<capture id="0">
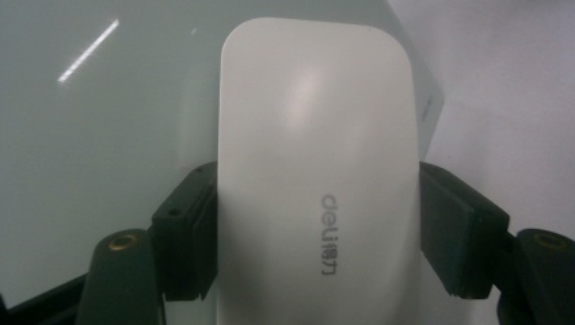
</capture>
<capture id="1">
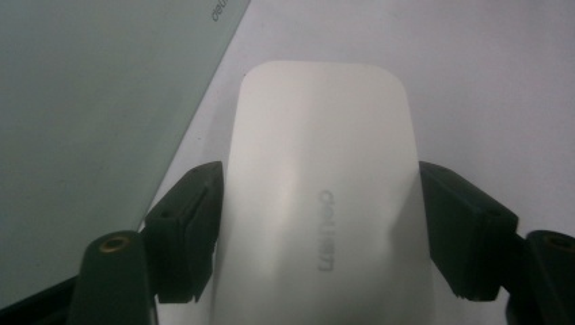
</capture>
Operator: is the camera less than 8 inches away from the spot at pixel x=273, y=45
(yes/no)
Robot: Yes
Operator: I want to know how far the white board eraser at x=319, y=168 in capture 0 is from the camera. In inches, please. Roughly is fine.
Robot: It's 3 inches away.
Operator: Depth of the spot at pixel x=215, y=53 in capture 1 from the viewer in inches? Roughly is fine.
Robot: Around 5 inches.
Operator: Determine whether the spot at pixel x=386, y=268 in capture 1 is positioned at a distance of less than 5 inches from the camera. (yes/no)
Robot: Yes
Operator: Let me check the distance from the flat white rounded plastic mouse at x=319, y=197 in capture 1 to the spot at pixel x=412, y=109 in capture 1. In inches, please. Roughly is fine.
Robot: Approximately 3 inches.
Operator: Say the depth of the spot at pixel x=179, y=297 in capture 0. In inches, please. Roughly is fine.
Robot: Looks like 3 inches.
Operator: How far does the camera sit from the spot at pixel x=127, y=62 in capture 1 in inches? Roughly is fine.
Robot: Roughly 4 inches from the viewpoint.
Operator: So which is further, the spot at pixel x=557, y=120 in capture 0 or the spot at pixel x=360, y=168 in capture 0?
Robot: I think the spot at pixel x=557, y=120 in capture 0.
